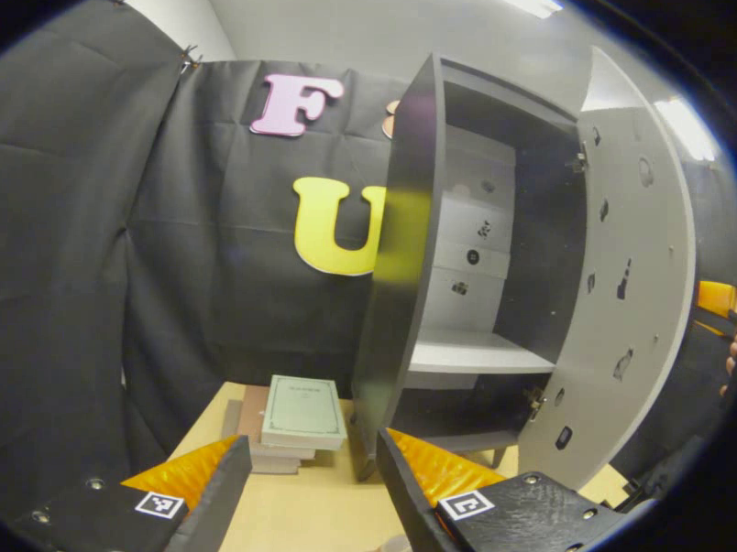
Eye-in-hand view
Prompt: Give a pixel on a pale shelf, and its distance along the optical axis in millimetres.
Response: (477, 354), 565 mm

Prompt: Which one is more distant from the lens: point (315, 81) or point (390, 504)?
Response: The more distant is point (315, 81).

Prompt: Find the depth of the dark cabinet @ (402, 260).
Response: About 539 mm.

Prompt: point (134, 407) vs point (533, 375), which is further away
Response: Point (134, 407), it's more distant.

